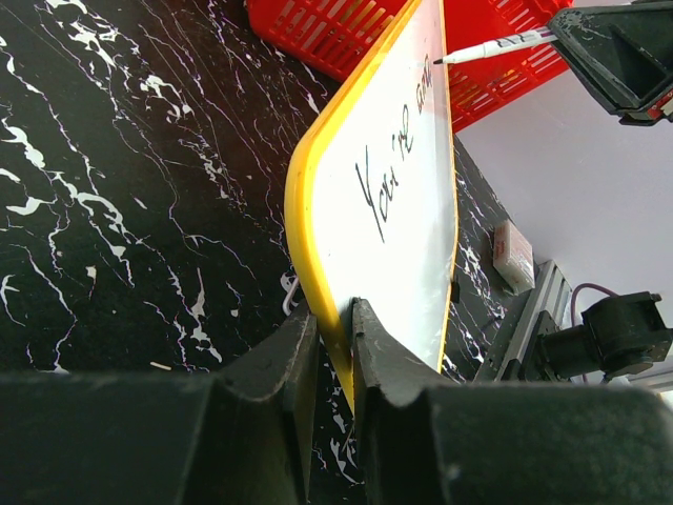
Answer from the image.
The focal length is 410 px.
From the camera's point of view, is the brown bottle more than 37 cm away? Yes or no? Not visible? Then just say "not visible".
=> not visible
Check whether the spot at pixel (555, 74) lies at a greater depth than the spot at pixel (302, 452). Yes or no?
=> yes
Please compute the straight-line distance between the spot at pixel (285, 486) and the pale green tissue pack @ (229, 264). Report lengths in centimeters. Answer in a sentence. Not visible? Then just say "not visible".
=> not visible
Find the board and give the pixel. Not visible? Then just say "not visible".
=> (394, 209)
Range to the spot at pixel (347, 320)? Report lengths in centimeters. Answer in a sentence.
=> The spot at pixel (347, 320) sits 13.7 cm from the camera.
